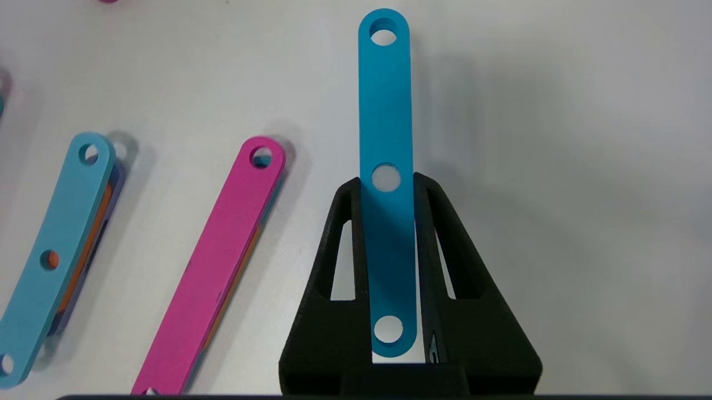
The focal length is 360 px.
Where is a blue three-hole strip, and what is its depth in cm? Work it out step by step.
Position in the image: (386, 138)
Opposite edges: (361, 183), (412, 182)
Span in pixels = √((412 - 361)² + (183 - 182)²) = 51 px
True span ≈ 2.3 cm
Distance = focal length × true span / span in pixels = 360 × 2.3 / 51 = 16.2 cm
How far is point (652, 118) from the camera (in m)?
0.146
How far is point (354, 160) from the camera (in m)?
0.157
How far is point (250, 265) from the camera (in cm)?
15.9
